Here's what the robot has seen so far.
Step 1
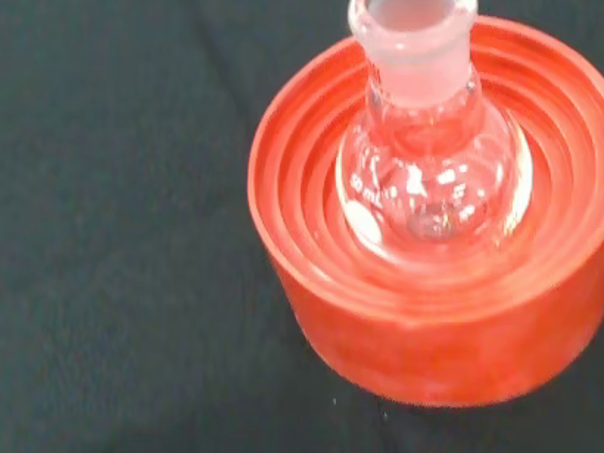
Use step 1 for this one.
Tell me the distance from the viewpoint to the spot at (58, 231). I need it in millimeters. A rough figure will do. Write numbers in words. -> Two hundred ninety-seven millimetres
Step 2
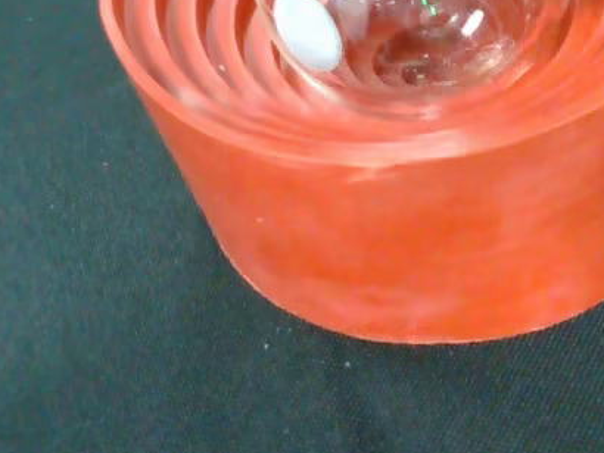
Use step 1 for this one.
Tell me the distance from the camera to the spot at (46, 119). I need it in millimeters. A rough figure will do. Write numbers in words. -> Three hundred twenty-seven millimetres
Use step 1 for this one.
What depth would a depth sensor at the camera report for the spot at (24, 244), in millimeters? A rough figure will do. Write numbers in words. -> Two hundred ninety-six millimetres
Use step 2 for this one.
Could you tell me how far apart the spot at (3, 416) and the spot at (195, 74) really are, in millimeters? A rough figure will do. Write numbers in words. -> Sixty-eight millimetres
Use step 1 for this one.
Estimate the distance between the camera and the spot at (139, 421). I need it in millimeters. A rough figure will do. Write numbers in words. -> Two hundred fifty-three millimetres
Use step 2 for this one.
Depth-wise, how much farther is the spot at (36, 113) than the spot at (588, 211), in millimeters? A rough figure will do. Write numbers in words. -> Seventy-seven millimetres
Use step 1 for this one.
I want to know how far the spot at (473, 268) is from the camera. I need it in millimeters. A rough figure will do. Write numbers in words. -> Two hundred eighteen millimetres
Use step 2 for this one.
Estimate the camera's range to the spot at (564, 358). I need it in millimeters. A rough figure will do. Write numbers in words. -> One hundred forty millimetres
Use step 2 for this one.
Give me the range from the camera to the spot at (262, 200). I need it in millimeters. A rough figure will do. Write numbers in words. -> One hundred twenty-three millimetres
